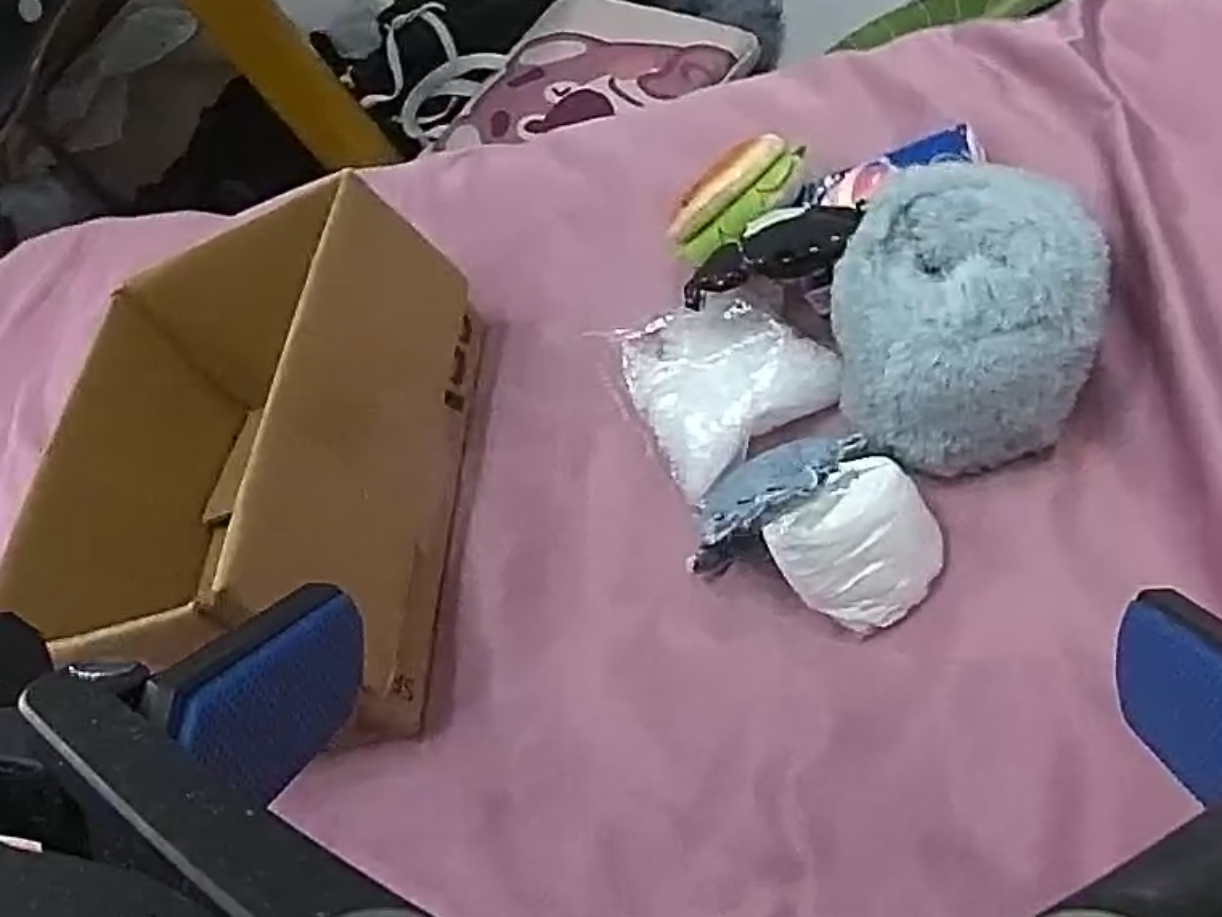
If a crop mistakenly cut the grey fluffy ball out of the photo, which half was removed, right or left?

right

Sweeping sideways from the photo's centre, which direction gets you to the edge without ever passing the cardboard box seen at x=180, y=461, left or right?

right

